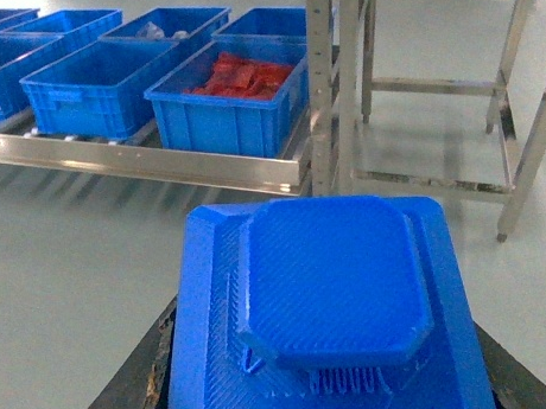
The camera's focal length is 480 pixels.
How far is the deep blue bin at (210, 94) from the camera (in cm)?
129.9
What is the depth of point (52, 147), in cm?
137.0
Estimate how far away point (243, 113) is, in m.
1.167
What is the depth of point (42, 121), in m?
1.404
